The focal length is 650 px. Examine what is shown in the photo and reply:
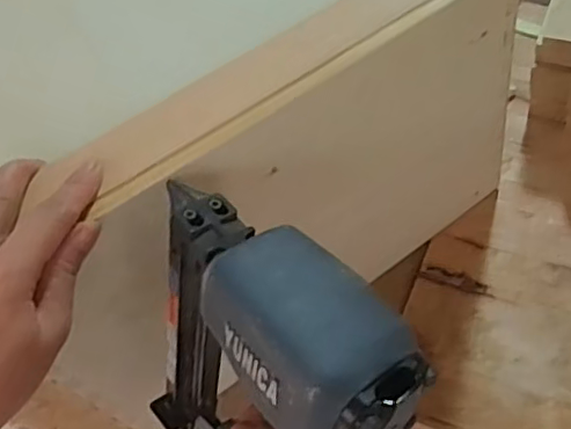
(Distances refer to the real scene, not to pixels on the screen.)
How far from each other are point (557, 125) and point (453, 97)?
0.756 ft

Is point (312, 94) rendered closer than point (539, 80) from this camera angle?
Yes

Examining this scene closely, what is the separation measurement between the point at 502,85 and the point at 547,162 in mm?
168

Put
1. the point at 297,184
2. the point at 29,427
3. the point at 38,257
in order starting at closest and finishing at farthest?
the point at 38,257 < the point at 297,184 < the point at 29,427

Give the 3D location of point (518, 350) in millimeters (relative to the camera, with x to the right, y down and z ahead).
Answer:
(200, 117, 542)

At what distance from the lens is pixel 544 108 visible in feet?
2.078

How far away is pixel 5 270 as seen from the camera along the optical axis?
0.323 meters

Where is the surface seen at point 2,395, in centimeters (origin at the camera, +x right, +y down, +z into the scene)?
(-12.6, 8.1, 32.7)

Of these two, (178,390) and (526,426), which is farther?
(526,426)

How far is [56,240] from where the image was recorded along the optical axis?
0.342 m

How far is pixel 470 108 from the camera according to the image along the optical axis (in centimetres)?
49.2

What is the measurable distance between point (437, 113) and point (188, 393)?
10.24 inches

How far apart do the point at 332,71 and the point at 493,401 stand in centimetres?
31.5

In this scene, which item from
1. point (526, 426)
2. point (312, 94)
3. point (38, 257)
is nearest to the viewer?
point (38, 257)

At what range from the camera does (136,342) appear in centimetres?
47.3

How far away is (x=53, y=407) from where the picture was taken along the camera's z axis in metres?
0.618

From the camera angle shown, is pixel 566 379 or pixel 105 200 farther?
pixel 566 379

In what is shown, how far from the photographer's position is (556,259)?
0.579 m

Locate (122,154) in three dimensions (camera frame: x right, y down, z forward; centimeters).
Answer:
(-8.8, -3.4, 37.9)

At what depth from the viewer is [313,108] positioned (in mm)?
397

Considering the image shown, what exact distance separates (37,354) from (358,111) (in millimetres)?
228

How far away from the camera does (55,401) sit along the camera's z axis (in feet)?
2.043

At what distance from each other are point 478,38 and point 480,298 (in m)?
0.247
